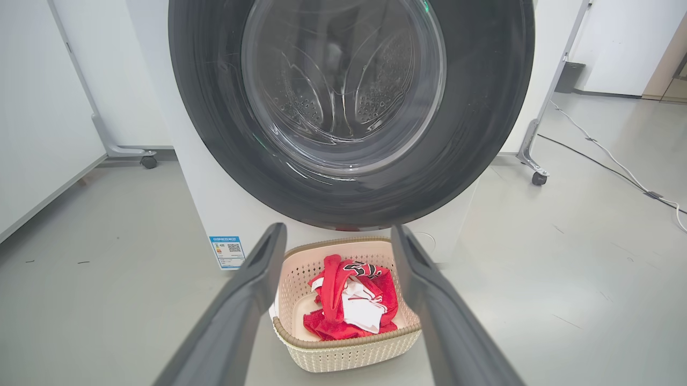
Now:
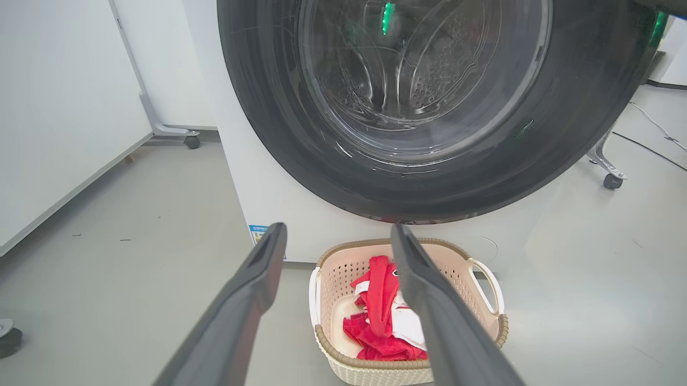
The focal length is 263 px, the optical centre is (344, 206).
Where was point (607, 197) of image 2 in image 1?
[535, 193]
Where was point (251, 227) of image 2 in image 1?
[212, 239]
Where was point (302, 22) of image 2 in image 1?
[247, 57]
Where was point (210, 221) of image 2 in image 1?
[171, 237]
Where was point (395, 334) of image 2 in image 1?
[346, 321]
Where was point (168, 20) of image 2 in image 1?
[120, 44]
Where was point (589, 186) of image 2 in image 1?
[521, 184]
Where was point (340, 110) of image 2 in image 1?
[287, 130]
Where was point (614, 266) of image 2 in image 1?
[542, 252]
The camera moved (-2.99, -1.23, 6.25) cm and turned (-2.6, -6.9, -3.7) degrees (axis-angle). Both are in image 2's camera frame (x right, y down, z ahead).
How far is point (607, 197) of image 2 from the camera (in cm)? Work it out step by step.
In image 1: (535, 193)
Lens distortion: too large to triangulate
Depth ≈ 101.9 cm
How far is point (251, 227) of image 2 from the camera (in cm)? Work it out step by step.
In image 1: (212, 239)
Lens distortion: small
With the camera's turn undone = (212, 239) rotated by (2.6, 6.9, 3.7) degrees = (249, 218)
Parallax in y = 218 - 227 = -9 px, too small to triangulate
Depth ≈ 56.6 cm
